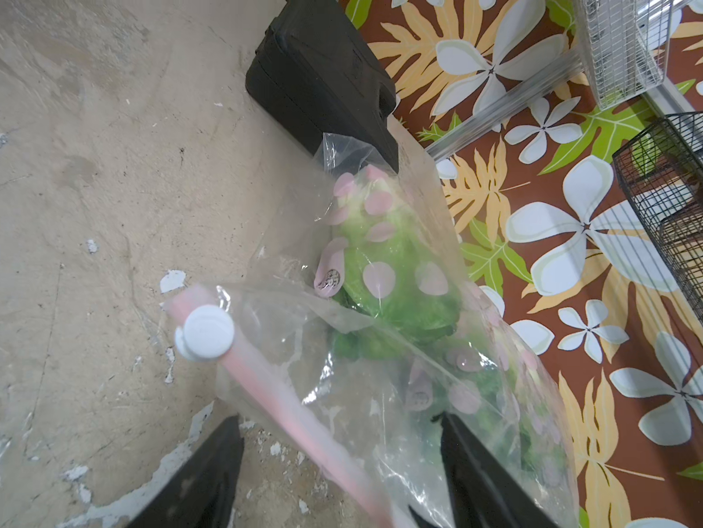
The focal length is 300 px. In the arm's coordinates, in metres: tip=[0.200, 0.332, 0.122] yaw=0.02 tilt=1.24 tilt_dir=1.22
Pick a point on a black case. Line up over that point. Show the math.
Black case: pixel (322, 82)
Spot straight below the gripper: (190, 452)
Gap right in the image: about 0.010 m
Gap up in the image: about 0.288 m
Image right, in the arm's axes = (cos(yaw), sin(yaw)) = (cos(0.02), sin(0.02)) = (1.000, 0.020)
Image up, in the arm's axes = (-sin(yaw), cos(yaw)) = (-0.020, 1.000)
Move = gap right * image right + gap up * image up = 0.010 * (1.000, 0.020) + 0.288 * (-0.020, 1.000) = (0.004, 0.288) m
Target = tip + move = (0.200, 0.332) + (0.004, 0.288) = (0.204, 0.620) m
Distance to move = sqrt(0.004^2 + 0.288^2) = 0.288 m
Lined up already (within 0.02 m)? 0.288 >= 0.02, so no
